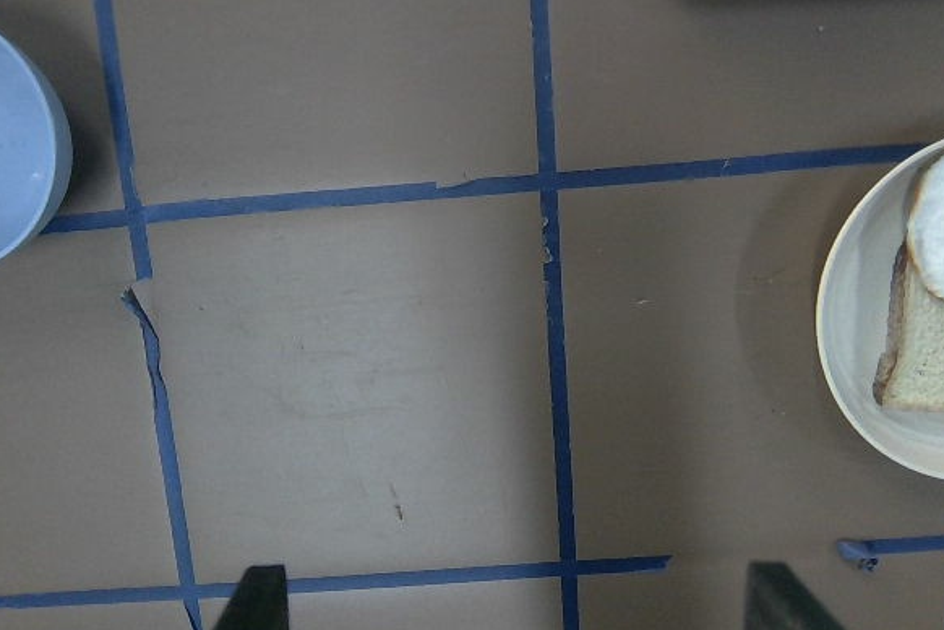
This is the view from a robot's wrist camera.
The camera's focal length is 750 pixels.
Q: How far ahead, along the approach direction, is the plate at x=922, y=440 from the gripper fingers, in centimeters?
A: Around 27.9 centimeters
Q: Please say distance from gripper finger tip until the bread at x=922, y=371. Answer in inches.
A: Around 14.6 inches
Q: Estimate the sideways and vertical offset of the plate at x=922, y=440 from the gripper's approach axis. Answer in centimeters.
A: Right: 26.1 centimeters and down: 4.9 centimeters
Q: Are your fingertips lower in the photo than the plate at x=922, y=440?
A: Yes
